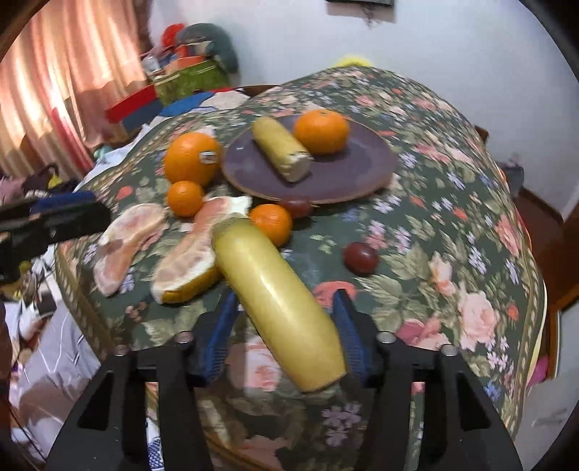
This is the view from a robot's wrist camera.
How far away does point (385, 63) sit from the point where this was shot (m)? Estimated at 0.947 meters.
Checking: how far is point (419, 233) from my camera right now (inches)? Around 6.6 inches.
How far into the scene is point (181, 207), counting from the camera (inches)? About 7.4 inches.
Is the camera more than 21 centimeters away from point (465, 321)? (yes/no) no
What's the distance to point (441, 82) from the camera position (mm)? The camera is 840 millimeters from point (441, 82).
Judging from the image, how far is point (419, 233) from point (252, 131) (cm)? Approximately 22.5 centimeters.
